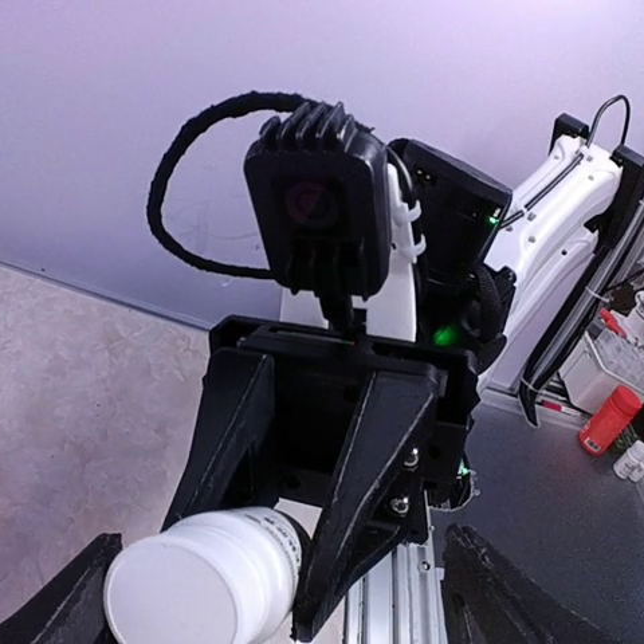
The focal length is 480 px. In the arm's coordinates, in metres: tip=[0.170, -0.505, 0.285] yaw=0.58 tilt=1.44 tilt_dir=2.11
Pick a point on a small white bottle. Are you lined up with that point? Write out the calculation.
Small white bottle: pixel (212, 580)
Spot straight below the gripper: (286, 557)
Offset right in the picture ≈ -0.018 m
Offset up in the picture ≈ -0.015 m
Picture right, in the arm's axes = (cos(yaw), sin(yaw)) = (cos(0.58), sin(0.58)) = (0.836, 0.548)
Picture up, in the arm's axes = (-sin(yaw), cos(yaw)) = (-0.548, 0.836)
Move = offset right × picture right + offset up × picture up = -0.018 × (0.836, 0.548) + (-0.015) × (-0.548, 0.836) = (-0.007, -0.022) m
New position = tip + move = (0.170, -0.505) + (-0.007, -0.022) = (0.163, -0.527) m
Length of the move = √((-0.007)² + (-0.022)²) = 0.023 m
Lined up (within 0.02 m)? 0.023 ≥ 0.02, so no
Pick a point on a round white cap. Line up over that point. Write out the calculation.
Round white cap: pixel (167, 596)
Spot straight below the gripper: (286, 557)
Offset right in the picture ≈ -0.025 m
Offset up in the picture ≈ -0.016 m
Picture right, in the arm's axes = (cos(yaw), sin(yaw)) = (cos(0.58), sin(0.58)) = (0.836, 0.548)
Picture up, in the arm's axes = (-sin(yaw), cos(yaw)) = (-0.548, 0.836)
Move = offset right × picture right + offset up × picture up = -0.025 × (0.836, 0.548) + (-0.016) × (-0.548, 0.836) = (-0.012, -0.027) m
New position = tip + move = (0.170, -0.505) + (-0.012, -0.027) = (0.158, -0.532) m
Length of the move = √((-0.012)² + (-0.027)²) = 0.030 m
Lined up before moving (within 0.02 m)? 0.030 ≥ 0.02, so no
